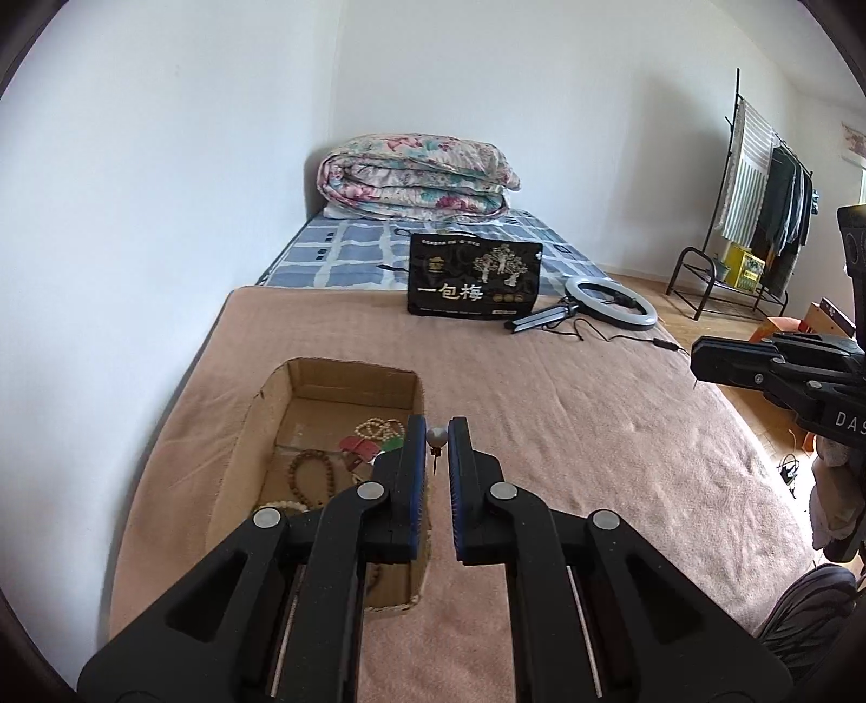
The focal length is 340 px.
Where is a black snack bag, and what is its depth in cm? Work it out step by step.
Location: (474, 273)
Edge pixels: (407, 272), (540, 280)
Size in the image = sqrt((540 - 407)^2 + (280 - 272)^2) = 133 px
Physical size ≈ 23.7 cm
Distance = focal length * physical size / size in the image = 340 * 23.7 / 133 = 60.6 cm
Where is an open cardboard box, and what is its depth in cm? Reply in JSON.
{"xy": [347, 382], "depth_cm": 38.7}
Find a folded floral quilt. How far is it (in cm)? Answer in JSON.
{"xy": [417, 176], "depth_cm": 109.3}
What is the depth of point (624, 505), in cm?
30.9
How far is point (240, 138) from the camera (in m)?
0.486
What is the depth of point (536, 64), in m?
1.205
